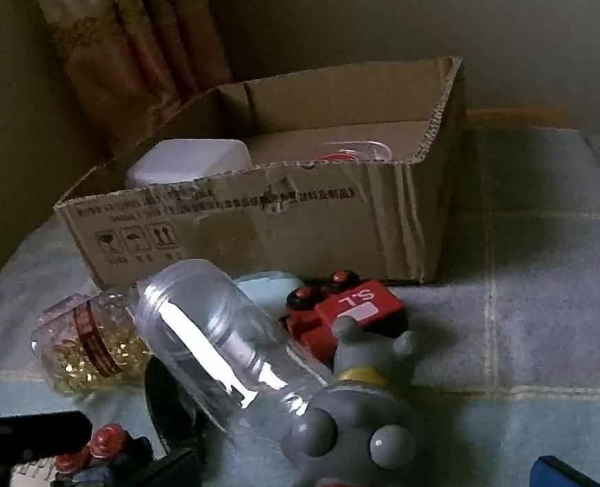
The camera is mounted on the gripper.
**Which sits in front relative to the camera, the white container @ (186, 160) or the red toy truck @ (350, 307)?**
red toy truck

**Which sits in front relative to the camera, the small red toy @ (108, 444) or the surface at (434, 34)?**
small red toy @ (108, 444)

**Which sits in front relative to the camera, the surface at (574, 432) or the blue-grey checked blanket @ (555, 294)?**
surface at (574, 432)

**Which sits in front relative to the camera, the open cardboard box @ (276, 225) or the surface at (486, 29)?**
open cardboard box @ (276, 225)

